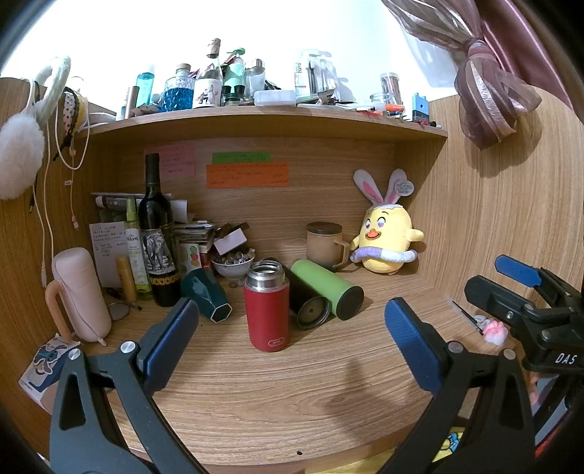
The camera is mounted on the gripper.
<question>Going by the photo, to move the red cup located at (266, 290) to where the wine bottle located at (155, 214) is, would you go right or left?</question>
<answer>left</answer>
<question>Given the wine bottle, is the mug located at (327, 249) left or right of it in the image?</question>
<answer>right</answer>
<question>Depth check: is the mug closer to or farther from the camera than the green cup located at (345, 296) is? Answer closer or farther.</question>
<answer>farther</answer>
<question>Is the wine bottle located up or down from the green cup located at (345, 296), as seen in the picture?</question>
<answer>up</answer>
<question>Is the red cup located at (266, 290) over 38 mm across? Yes or no?</question>
<answer>yes</answer>
